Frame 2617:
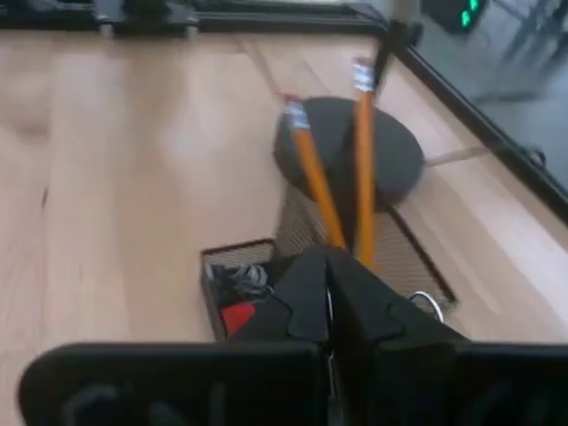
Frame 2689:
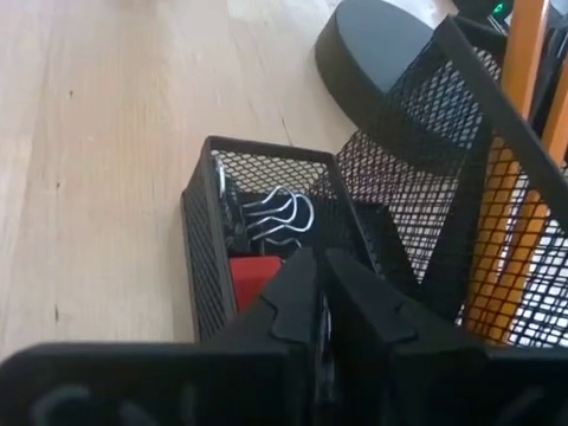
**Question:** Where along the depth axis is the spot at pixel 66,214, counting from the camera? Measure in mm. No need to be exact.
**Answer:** 130 millimetres

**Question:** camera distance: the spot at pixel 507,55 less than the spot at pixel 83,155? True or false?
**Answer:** True

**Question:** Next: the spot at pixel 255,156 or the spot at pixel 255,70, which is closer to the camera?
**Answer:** The spot at pixel 255,156

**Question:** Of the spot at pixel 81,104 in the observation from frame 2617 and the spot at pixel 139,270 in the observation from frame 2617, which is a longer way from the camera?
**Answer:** The spot at pixel 81,104 in the observation from frame 2617

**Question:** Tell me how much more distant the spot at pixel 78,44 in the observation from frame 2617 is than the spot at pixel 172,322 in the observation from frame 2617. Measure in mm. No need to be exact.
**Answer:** 213 millimetres

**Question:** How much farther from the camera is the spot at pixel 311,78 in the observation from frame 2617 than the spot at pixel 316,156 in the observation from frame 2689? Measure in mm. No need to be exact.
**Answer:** 365 millimetres

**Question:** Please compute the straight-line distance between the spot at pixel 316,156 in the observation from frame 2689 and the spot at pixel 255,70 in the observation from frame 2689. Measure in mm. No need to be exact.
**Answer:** 106 millimetres

